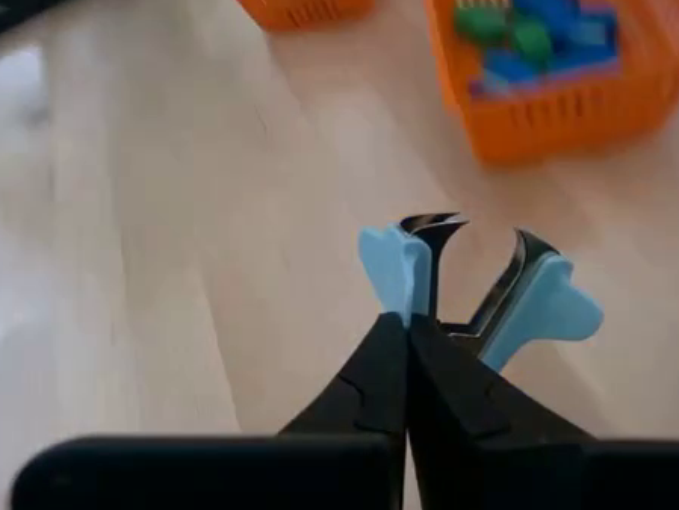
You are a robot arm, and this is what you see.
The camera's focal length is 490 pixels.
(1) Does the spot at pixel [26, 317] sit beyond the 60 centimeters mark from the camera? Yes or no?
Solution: No.
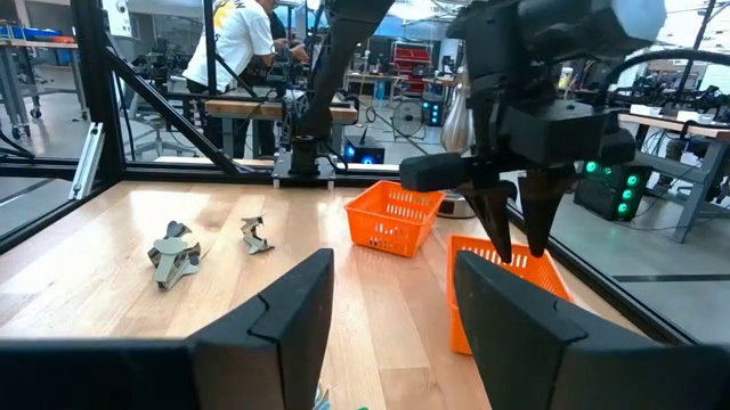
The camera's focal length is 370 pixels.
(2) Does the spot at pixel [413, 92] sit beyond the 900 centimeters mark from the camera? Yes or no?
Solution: No.
